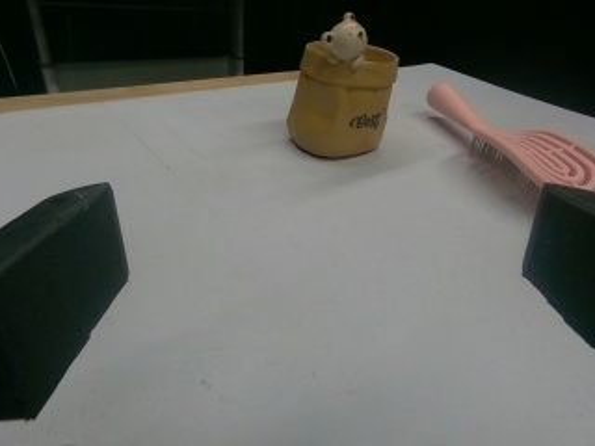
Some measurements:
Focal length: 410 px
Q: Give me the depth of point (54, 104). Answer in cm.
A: 37.1 cm
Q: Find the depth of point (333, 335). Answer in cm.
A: 18.1 cm
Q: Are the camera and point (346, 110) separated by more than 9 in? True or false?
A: true
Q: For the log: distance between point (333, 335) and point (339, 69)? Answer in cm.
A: 19.7 cm
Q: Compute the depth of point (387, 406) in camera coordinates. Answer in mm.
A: 154 mm
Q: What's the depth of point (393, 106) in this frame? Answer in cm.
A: 46.8 cm
